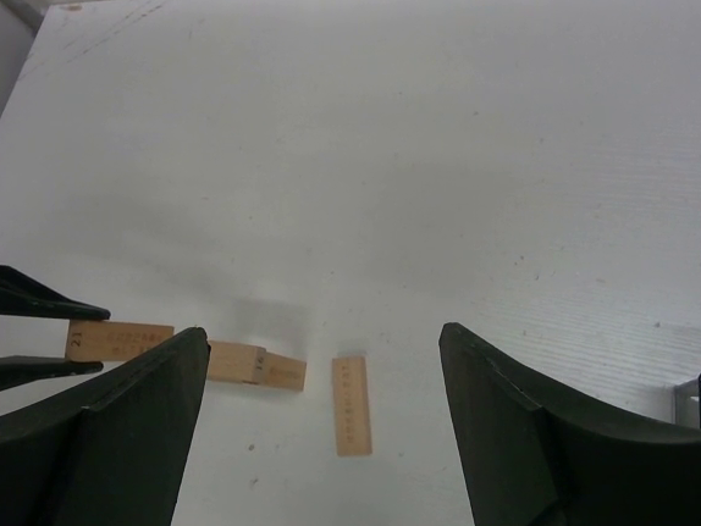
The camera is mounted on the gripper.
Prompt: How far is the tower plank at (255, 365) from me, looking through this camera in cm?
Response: approximately 32.9 centimeters

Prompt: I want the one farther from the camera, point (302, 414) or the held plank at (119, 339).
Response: point (302, 414)

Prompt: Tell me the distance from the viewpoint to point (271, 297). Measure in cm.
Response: approximately 44.0 centimeters

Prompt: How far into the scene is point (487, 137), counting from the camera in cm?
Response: approximately 41.6 centimeters

